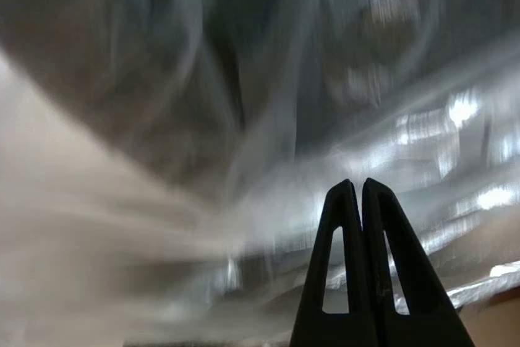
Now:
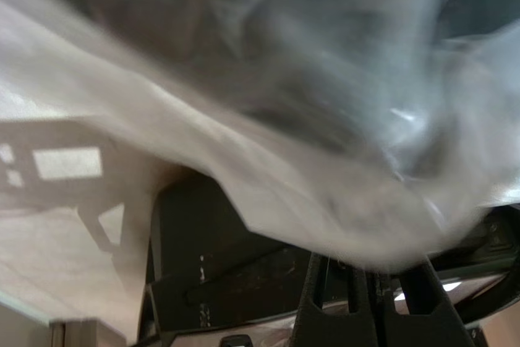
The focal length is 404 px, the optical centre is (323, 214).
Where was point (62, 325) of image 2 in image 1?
out of view
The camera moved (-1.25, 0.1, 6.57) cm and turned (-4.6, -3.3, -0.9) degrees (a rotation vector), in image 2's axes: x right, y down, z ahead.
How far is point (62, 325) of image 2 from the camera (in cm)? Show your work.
Match in image 1: out of view, so can't triangulate
Estimated depth ≈ 82.0 cm
